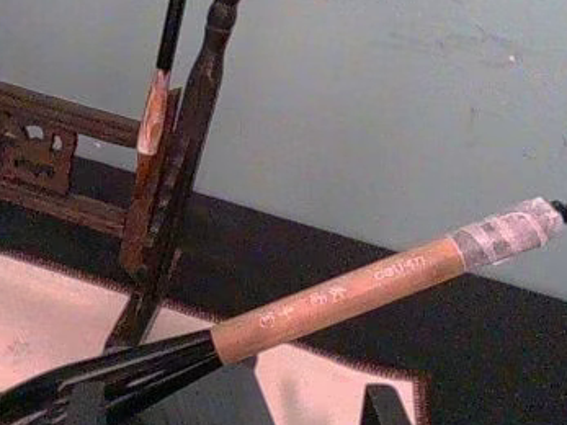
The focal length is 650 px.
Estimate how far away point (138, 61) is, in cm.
46.5
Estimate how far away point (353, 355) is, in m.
0.350
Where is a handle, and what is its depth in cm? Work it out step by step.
Position in the image: (526, 224)
Edge pixels: (214, 345), (558, 214)
Size in the image = √((558 − 214)² + (345 − 214)²) = 368 px
Physical size ≈ 11.3 cm
Distance from the camera = focal length × physical size / size in the image = 650 × 11.3 / 368 = 20.0 cm
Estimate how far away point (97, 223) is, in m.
0.313
